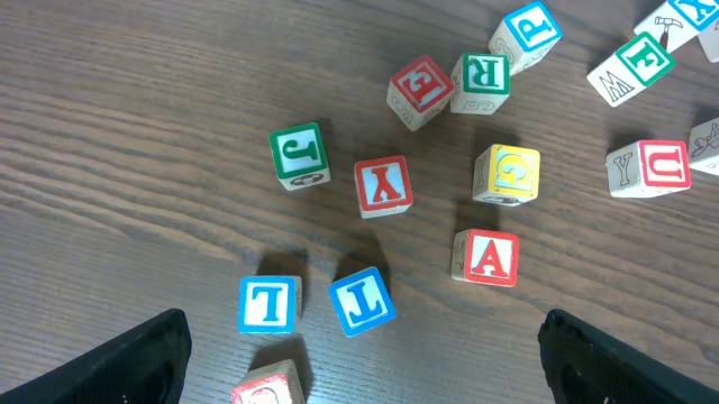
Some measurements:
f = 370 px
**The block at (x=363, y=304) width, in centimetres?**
Looks like 3.0cm.

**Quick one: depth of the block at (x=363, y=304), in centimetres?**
About 20.1cm from the camera.

